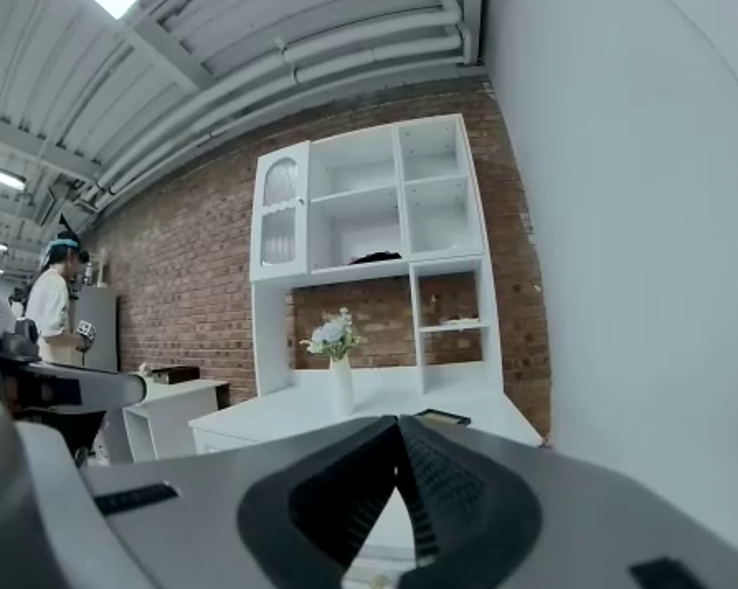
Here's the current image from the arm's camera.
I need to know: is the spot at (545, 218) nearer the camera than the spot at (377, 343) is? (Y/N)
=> Y.
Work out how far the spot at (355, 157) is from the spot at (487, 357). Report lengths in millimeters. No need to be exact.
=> 1123 mm.
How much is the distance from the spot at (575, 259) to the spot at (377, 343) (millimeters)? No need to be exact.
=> 917 mm.
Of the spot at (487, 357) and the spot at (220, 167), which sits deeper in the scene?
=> The spot at (220, 167).
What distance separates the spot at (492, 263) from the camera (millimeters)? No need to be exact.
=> 1082 mm.
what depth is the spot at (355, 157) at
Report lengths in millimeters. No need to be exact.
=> 1190 mm.
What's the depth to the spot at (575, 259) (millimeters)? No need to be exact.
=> 701 mm.
